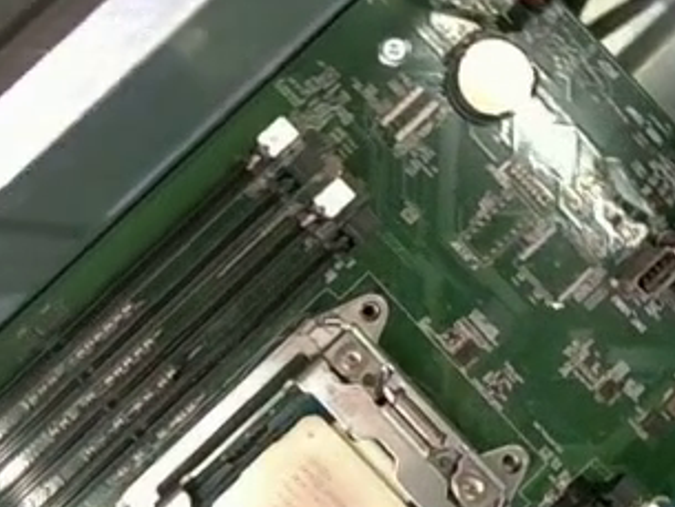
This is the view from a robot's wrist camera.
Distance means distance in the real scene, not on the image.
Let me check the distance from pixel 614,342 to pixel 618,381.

11 mm

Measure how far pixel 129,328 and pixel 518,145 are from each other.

115 mm

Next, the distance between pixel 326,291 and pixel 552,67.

86 mm

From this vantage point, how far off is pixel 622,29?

257 mm

